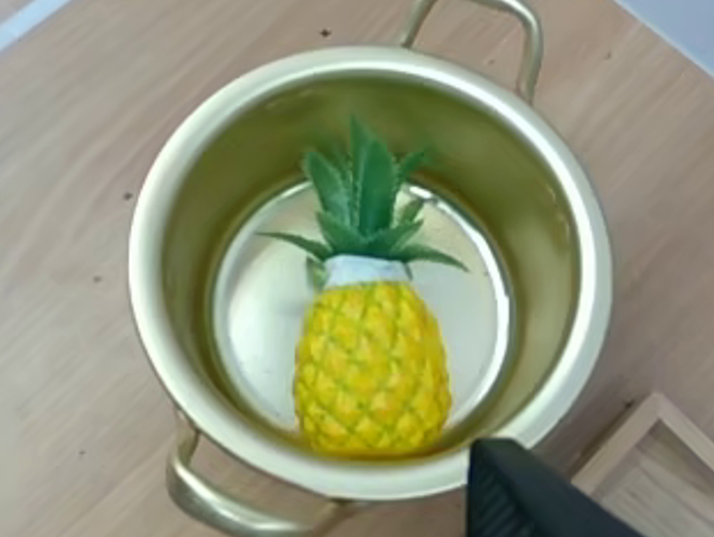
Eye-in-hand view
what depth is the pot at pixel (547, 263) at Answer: About 13.2 in
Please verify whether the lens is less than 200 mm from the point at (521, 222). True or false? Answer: False
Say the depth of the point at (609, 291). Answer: About 12.0 in
